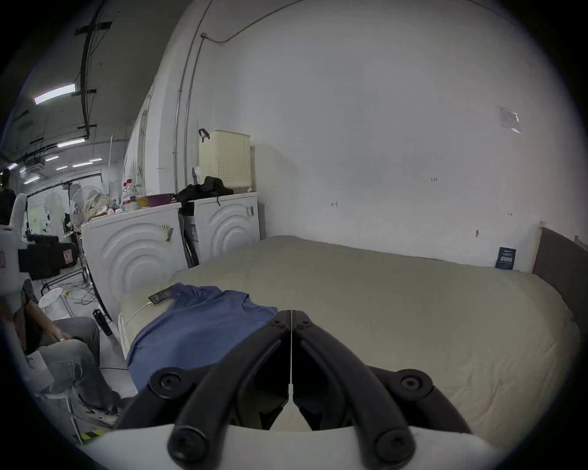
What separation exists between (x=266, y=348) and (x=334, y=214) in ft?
3.790

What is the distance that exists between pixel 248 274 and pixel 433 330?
73.2cm

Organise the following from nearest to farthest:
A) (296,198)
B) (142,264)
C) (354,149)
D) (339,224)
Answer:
(142,264), (354,149), (339,224), (296,198)

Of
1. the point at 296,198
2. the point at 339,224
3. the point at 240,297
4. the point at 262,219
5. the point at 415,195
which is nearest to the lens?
the point at 240,297

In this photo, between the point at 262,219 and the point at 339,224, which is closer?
the point at 339,224

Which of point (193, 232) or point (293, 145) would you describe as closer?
point (193, 232)

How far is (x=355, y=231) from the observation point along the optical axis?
1.113 m

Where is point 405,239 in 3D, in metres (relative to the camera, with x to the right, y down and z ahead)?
(0.692, 0.024, 0.937)

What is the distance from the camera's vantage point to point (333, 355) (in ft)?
0.198

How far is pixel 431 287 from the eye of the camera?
54.4cm

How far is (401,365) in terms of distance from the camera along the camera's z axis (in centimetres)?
26.9

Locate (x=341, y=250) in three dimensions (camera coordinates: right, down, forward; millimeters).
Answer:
(289, 92, 1029)

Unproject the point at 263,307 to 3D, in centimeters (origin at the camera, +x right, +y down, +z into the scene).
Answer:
(-9.8, 23.1, 51.6)

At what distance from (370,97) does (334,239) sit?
1.019 m

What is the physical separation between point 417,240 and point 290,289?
83.3 centimetres

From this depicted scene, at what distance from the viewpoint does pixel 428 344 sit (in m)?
0.300

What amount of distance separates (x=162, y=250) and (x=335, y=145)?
1.215 m

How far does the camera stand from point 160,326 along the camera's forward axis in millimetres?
380

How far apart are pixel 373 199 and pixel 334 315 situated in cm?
79.2

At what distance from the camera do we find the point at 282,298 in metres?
0.575

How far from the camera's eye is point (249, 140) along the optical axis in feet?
4.254

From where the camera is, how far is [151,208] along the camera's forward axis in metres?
0.669
